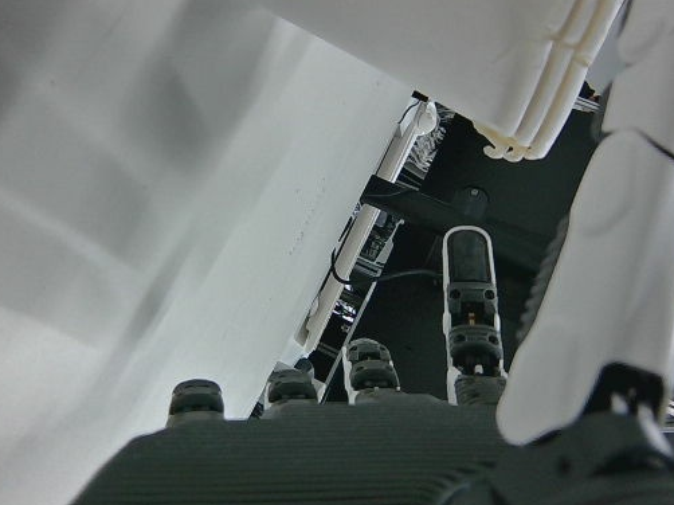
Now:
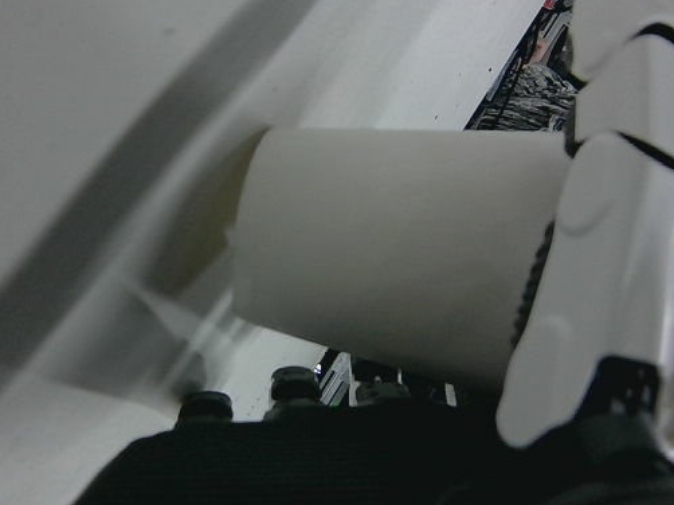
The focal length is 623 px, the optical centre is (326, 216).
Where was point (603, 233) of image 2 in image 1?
moved
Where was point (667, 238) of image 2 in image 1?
moved
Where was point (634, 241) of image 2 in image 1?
moved
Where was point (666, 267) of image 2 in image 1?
moved
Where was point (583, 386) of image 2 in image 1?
moved
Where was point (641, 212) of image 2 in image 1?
moved
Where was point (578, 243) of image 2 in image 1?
moved
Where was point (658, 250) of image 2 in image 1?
moved
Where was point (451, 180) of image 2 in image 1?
out of view
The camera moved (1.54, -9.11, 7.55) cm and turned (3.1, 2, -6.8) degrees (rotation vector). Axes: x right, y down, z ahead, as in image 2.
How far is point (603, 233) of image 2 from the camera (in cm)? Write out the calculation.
Match in image 1: it moved, so can't triangulate
Depth ≈ 8.3 cm
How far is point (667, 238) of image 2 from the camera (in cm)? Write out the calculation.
Match in image 1: it moved, so can't triangulate
Depth ≈ 7.9 cm
